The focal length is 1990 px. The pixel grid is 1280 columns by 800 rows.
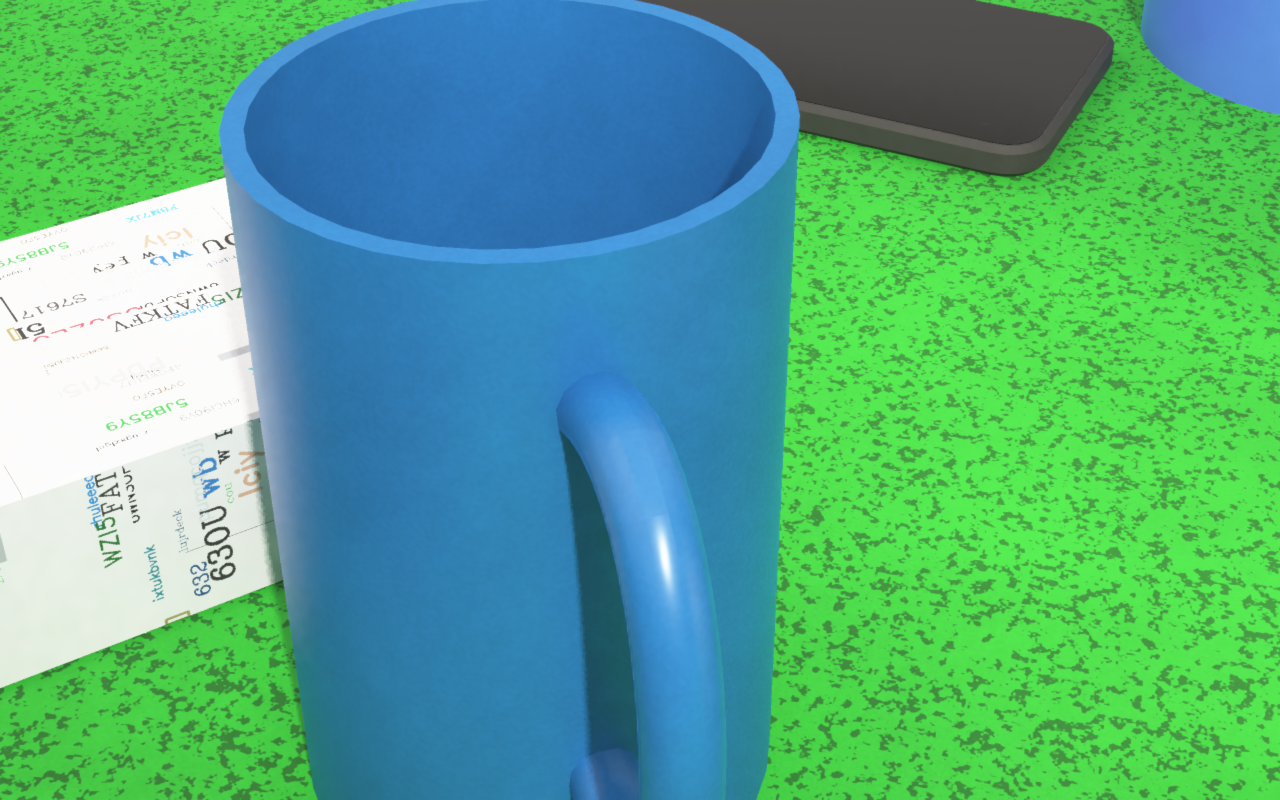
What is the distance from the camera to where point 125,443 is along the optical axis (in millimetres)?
316

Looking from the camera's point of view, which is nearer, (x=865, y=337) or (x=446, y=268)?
(x=446, y=268)

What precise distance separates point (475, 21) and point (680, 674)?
0.107 meters

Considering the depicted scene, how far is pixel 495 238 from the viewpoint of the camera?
29.8 centimetres

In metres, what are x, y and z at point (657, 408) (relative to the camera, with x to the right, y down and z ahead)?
(0.002, 0.001, 0.238)

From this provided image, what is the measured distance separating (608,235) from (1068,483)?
11.5 cm

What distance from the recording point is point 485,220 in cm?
29.6

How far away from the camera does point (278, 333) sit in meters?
0.241

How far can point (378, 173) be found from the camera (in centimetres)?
28.3

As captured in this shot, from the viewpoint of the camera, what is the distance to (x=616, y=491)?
0.216 m

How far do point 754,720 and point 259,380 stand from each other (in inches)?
3.51

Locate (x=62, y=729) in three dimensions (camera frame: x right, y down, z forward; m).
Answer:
(-0.092, 0.052, 0.315)

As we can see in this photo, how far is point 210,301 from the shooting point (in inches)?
13.74

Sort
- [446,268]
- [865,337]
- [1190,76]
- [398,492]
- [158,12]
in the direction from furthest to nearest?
[158,12] > [1190,76] > [865,337] > [398,492] > [446,268]

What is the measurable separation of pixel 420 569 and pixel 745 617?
0.162ft

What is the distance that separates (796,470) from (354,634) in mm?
127

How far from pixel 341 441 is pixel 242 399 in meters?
0.088

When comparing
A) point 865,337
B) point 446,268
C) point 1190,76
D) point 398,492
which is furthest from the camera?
point 1190,76

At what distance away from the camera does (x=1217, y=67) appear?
0.486 meters

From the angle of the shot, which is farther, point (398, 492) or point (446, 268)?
point (398, 492)

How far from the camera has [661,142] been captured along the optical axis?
282mm

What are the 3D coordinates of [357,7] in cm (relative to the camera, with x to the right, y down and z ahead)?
(-7.6, -10.5, 53.2)
